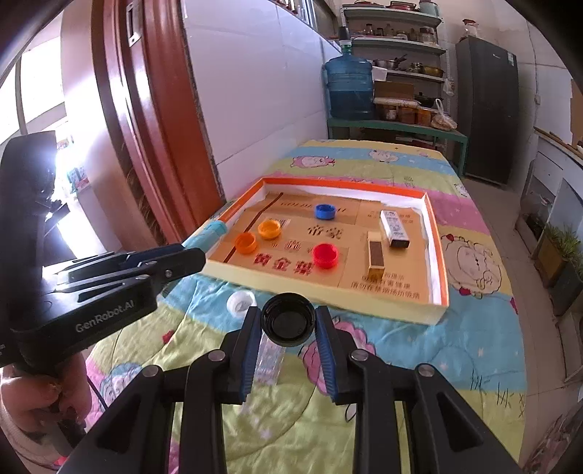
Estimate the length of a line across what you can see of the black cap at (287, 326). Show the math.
Actual size ≈ 2.9 cm
Edges: (286, 347), (289, 293)
Size in pixels = √((289 - 286)² + (347 - 293)²) = 54 px
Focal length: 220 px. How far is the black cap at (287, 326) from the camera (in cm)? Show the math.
Depth = focal length · actual size / size in pixels = 220 · 2.9 / 54 = 11.8 cm
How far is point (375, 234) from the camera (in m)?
0.260
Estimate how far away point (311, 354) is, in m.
0.185
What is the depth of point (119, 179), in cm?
40.4
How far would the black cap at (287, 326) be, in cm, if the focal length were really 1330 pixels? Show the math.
Depth = focal length · actual size / size in pixels = 1330 · 2.9 / 54 = 71.4 cm
